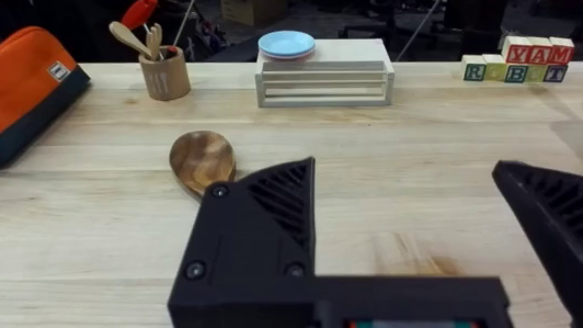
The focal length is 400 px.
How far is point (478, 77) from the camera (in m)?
0.610
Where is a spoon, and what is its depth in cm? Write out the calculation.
Position in the image: (202, 154)
Edge pixels: (174, 174), (230, 146)
Size in pixels = sqrt((230 - 174)**2 + (174 - 146)**2) = 63 px
Physical size ~ 6.6 cm
Depth = focal length * physical size / size in pixels = 400 * 6.6 / 63 = 41.9 cm
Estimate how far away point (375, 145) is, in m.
0.482
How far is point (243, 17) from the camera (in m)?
3.038
